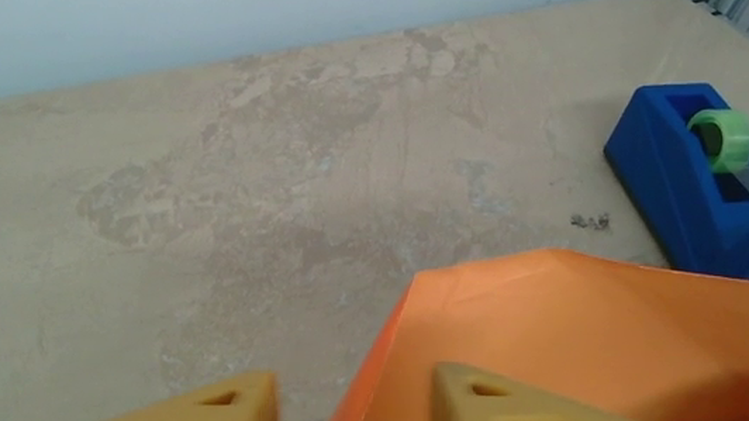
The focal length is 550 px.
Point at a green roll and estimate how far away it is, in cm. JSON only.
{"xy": [724, 130], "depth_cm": 34.7}
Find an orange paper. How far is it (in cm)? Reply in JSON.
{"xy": [686, 354], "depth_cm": 13.3}
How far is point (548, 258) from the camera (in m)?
0.127
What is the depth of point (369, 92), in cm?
48.0
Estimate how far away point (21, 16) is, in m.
0.463
